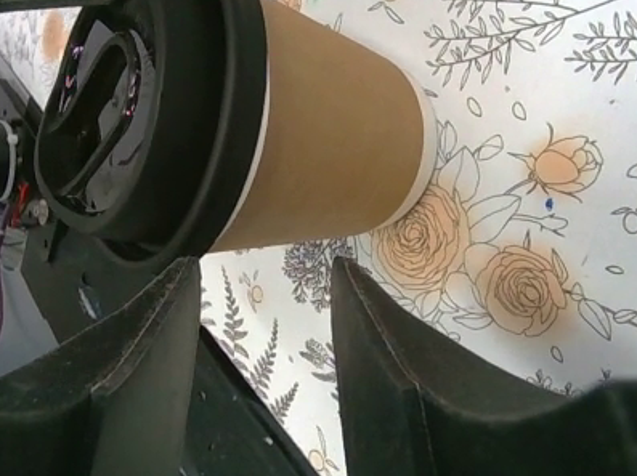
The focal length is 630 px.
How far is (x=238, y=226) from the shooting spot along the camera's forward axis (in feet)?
0.51

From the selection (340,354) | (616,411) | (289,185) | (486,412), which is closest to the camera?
(616,411)

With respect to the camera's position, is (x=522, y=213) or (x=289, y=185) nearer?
(x=289, y=185)

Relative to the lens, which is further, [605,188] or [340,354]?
[605,188]

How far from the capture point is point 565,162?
0.18 m

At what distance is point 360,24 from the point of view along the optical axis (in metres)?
0.24

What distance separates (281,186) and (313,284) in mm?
105

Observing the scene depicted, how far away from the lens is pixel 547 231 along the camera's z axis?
189 mm

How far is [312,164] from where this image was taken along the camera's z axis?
0.16 meters

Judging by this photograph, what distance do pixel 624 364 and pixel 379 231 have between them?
0.09m

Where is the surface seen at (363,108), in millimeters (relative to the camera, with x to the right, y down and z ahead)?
(12, -36, 176)

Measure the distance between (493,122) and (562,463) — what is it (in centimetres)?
17.1

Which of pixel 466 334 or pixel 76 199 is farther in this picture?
pixel 466 334

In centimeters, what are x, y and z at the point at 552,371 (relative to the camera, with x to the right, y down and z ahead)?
(6.7, 3.8, 19.0)

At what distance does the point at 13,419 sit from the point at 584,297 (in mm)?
168

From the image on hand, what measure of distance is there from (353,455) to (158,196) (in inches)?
2.78

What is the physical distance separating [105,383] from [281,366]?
20.1 centimetres

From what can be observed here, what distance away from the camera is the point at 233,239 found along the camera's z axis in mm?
161

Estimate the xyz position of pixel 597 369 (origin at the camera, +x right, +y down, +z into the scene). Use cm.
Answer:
(7.6, 3.6, 18.0)

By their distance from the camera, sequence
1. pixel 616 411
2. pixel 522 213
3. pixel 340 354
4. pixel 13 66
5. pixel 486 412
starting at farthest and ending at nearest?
pixel 13 66, pixel 522 213, pixel 340 354, pixel 486 412, pixel 616 411

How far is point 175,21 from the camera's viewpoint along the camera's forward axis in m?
0.14

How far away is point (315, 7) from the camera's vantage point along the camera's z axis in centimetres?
25.3

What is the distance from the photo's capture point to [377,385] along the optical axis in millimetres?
86
